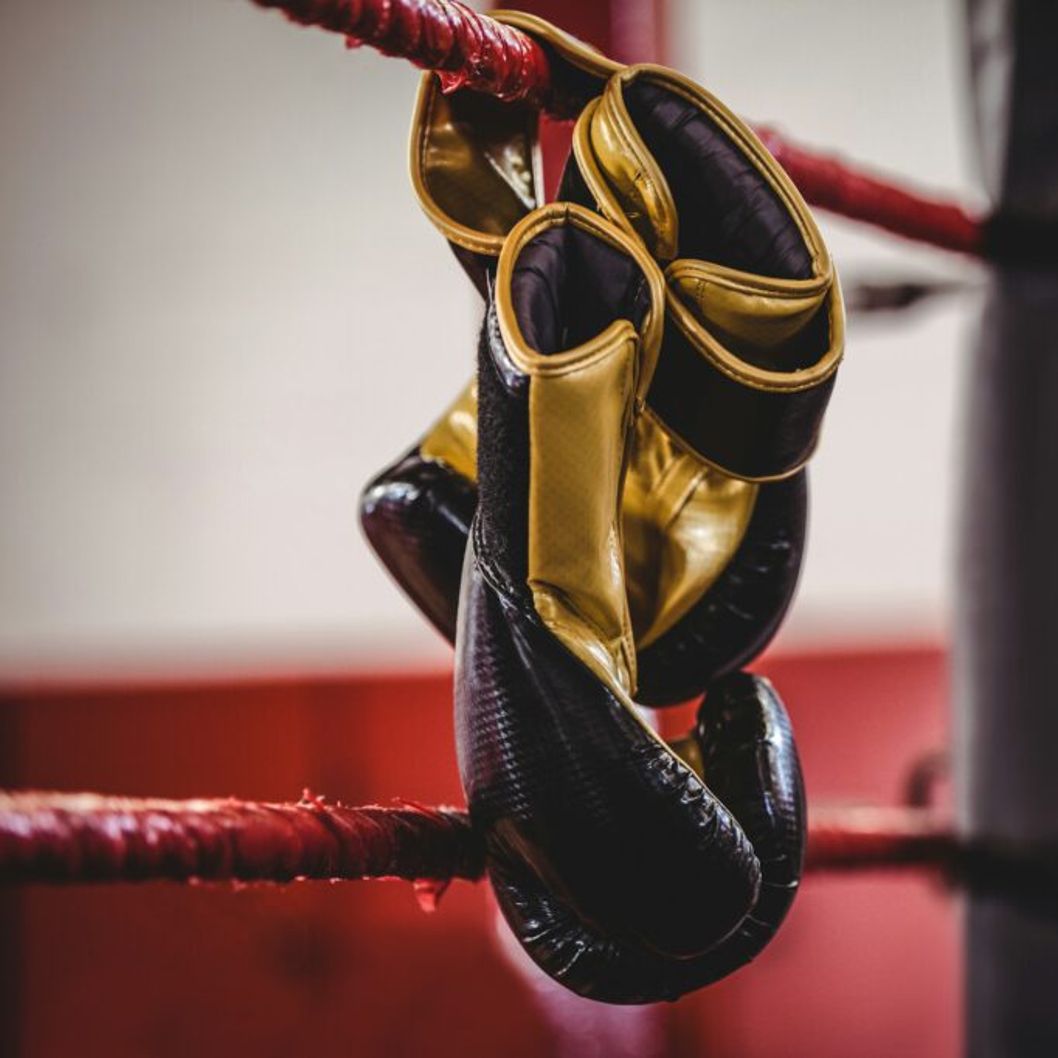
Across, is the pair of boxing gloves bigger than 24 cm? Answer yes or no.
=> No.
bigger one? the black and gold boxing glove @ (571, 656) vs the pair of boxing gloves
=> my pick is the pair of boxing gloves
